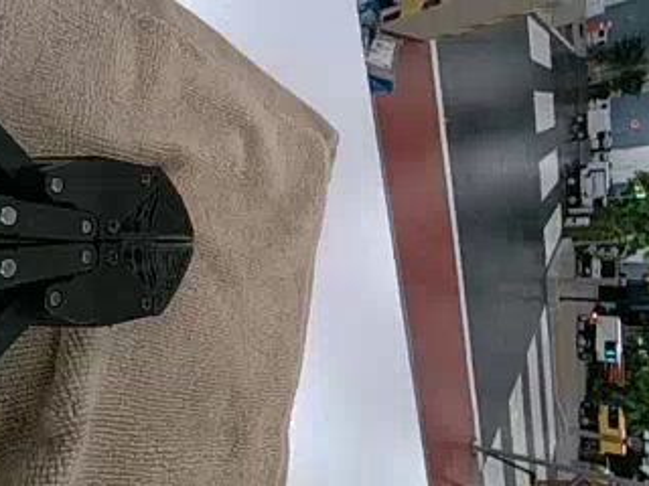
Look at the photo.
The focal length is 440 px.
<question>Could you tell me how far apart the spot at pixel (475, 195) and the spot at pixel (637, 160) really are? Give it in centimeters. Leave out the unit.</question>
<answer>979</answer>
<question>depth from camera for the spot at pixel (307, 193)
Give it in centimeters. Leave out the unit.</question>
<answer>28</answer>
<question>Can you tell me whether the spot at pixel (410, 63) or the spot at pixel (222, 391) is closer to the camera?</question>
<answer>spot at pixel (222, 391)</answer>
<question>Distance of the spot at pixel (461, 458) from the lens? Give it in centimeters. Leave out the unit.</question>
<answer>305</answer>
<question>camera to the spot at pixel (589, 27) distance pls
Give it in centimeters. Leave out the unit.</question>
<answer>1081</answer>
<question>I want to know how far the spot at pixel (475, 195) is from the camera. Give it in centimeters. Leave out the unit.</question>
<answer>343</answer>
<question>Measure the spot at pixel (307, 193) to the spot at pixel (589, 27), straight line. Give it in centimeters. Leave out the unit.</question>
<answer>1363</answer>
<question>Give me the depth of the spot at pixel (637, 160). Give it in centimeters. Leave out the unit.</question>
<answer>1052</answer>
